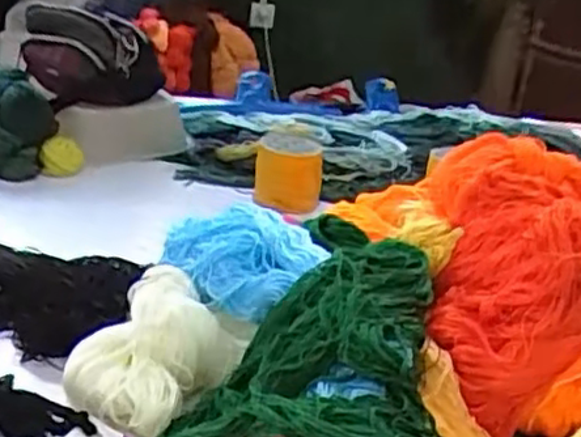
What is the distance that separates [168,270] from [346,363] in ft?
0.684

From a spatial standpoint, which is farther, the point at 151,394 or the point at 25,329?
the point at 25,329

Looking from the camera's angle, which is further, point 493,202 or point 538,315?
point 493,202

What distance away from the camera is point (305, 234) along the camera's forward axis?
70.5 centimetres

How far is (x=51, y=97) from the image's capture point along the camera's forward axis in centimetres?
114.4

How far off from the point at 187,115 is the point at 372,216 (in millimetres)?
538

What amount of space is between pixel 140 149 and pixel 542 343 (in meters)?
0.721

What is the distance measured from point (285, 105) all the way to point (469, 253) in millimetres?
656

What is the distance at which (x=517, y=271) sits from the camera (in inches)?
25.59

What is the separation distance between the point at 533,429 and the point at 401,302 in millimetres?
128

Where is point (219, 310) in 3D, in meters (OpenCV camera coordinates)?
(-0.058, 0.075, 0.659)

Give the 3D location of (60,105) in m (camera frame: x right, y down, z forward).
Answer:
(-0.326, -0.160, 1.155)

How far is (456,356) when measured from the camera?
0.585 meters

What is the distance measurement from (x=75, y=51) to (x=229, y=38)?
1.550m

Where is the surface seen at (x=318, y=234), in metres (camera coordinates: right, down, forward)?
(0.025, 0.014, 0.724)

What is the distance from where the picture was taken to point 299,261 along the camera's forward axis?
663 mm

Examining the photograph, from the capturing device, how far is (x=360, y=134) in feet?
3.966

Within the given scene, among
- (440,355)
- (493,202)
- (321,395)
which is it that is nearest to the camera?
(321,395)

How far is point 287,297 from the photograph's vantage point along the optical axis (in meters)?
0.626

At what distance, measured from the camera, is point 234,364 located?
631 millimetres

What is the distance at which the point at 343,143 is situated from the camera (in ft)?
3.866

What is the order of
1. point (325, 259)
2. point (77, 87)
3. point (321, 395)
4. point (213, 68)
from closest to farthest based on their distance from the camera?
point (321, 395), point (325, 259), point (77, 87), point (213, 68)

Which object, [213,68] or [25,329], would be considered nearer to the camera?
[25,329]
